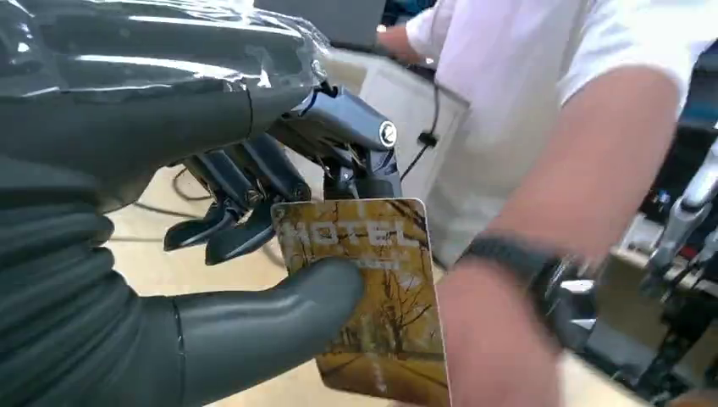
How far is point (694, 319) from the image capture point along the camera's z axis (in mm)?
1741

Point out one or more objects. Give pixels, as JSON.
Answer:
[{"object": "card", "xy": [373, 289]}, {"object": "black watch", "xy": [517, 264]}]

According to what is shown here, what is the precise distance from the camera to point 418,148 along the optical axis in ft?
1.602

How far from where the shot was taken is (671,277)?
1899 millimetres

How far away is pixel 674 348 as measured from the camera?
5.794 feet

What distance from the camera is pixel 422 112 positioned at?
474 millimetres

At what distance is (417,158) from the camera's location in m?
0.495

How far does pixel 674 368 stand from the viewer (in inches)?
68.45
